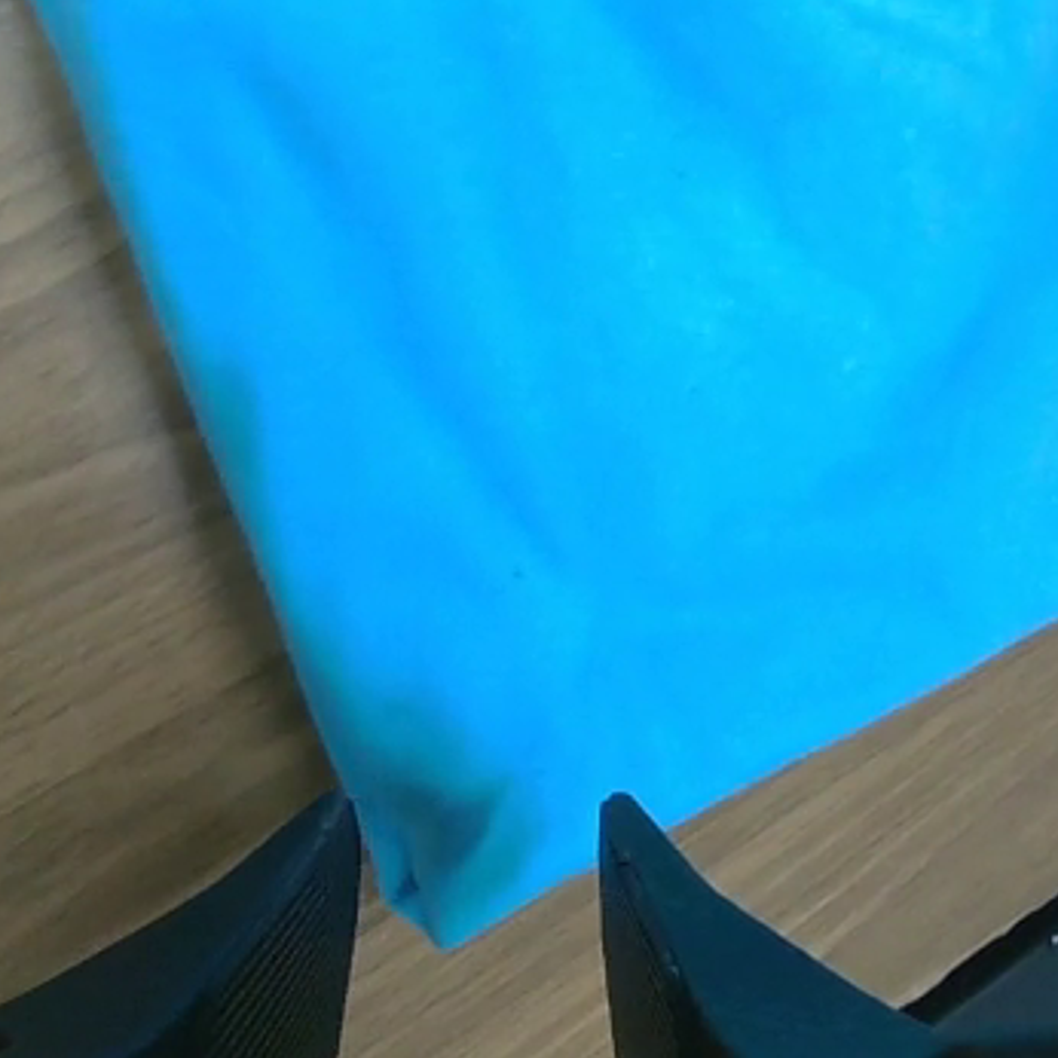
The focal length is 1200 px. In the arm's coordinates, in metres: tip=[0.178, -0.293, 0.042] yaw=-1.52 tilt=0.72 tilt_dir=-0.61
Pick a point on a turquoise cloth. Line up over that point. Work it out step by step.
Turquoise cloth: at (701, 325)
Going straight down, the gripper lands at: (428, 782)
Error right in the image ≈ 0.045 m
Error up in the image ≈ 0.057 m
Image right, in the arm's axes = (cos(yaw), sin(yaw)) = (cos(-1.52), sin(-1.52)) = (0.051, -0.999)
Image up, in the arm's axes = (-sin(yaw), cos(yaw)) = (0.999, 0.051)
Move = error right × image right + error up × image up = 0.045 × (0.051, -0.999) + 0.057 × (0.999, 0.051) = (0.059, -0.042) m
New position = tip + move = (0.178, -0.293) + (0.059, -0.042) = (0.237, -0.335) m
Distance to move = √(0.059² + (-0.042)²) = 0.072 m
Already lined up (within 0.02 m)? 0.072 ≥ 0.02, so no
